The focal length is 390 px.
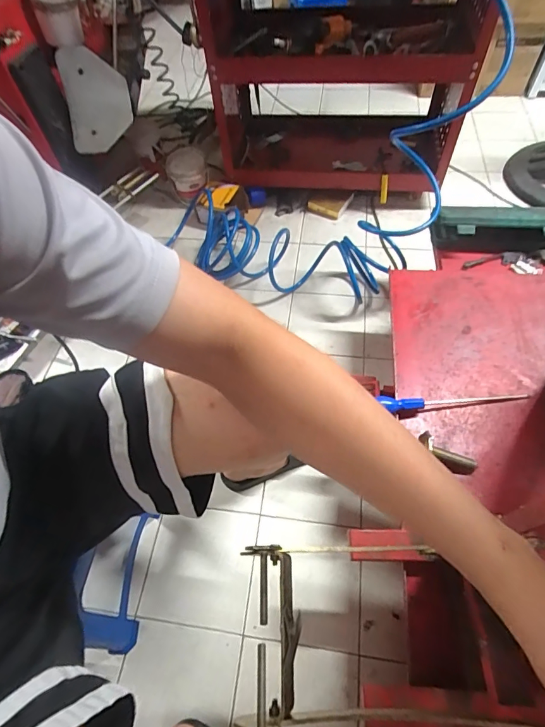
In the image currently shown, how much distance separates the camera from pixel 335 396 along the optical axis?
27.1cm

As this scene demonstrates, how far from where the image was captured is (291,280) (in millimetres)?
1111

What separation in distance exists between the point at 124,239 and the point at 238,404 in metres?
0.151

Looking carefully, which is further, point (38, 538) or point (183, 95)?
point (183, 95)

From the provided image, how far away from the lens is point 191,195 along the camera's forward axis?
1188 millimetres

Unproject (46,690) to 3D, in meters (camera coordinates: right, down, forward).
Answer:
(-0.198, 0.287, 0.339)

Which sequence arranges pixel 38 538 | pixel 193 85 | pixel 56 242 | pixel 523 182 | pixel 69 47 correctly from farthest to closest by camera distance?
pixel 193 85 → pixel 523 182 → pixel 69 47 → pixel 38 538 → pixel 56 242

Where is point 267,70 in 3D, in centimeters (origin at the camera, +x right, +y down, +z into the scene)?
(-1.1, -70.6, 93.0)

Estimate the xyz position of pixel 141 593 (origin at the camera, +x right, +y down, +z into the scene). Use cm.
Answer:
(-24.1, 42.2, 70.9)

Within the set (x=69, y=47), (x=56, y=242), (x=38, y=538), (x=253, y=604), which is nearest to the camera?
(x=56, y=242)

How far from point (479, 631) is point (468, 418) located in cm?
33.3

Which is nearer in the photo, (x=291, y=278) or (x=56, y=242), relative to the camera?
(x=56, y=242)

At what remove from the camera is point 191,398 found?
1.172 feet

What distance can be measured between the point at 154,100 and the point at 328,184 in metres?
0.785

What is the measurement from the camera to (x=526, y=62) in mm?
1242

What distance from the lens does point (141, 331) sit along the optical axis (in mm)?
250

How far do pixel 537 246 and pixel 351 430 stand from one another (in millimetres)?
816

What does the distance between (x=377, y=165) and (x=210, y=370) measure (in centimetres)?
109.8

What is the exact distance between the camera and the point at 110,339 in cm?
25.8

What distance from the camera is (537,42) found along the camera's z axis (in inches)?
45.83

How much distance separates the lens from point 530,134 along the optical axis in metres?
1.233

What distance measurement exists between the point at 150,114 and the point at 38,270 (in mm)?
1568

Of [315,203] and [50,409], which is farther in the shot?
[315,203]
